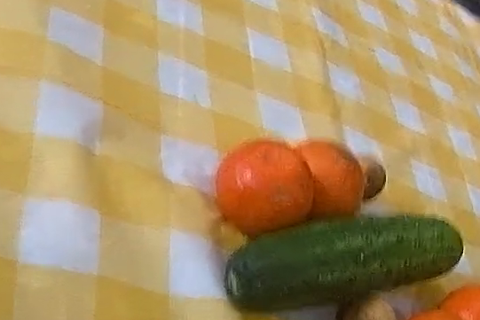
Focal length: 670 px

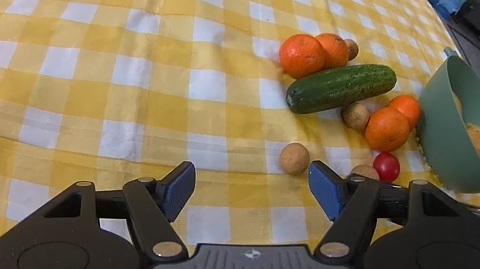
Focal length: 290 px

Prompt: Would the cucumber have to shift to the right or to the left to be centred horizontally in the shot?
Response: left

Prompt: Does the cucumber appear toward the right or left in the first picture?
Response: right

